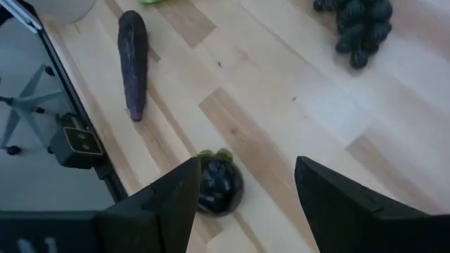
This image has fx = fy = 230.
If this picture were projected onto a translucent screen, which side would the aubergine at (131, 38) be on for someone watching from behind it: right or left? right
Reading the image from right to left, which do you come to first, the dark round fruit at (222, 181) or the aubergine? the dark round fruit
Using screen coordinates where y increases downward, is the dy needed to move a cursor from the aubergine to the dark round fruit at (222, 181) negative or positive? positive
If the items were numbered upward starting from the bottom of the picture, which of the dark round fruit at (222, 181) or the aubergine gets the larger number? the aubergine
